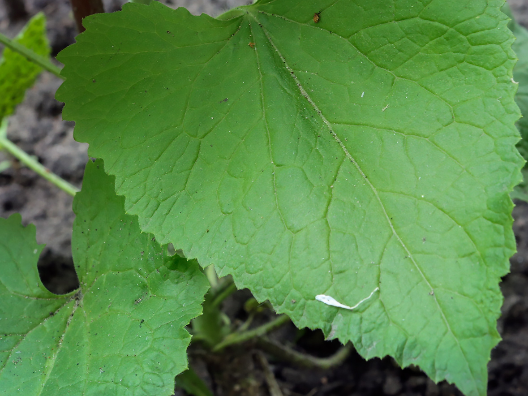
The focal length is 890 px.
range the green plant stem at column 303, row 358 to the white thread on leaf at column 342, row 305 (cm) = 18
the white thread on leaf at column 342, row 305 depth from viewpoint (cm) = 29
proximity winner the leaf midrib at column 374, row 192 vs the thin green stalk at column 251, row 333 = leaf midrib
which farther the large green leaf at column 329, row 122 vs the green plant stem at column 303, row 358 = green plant stem
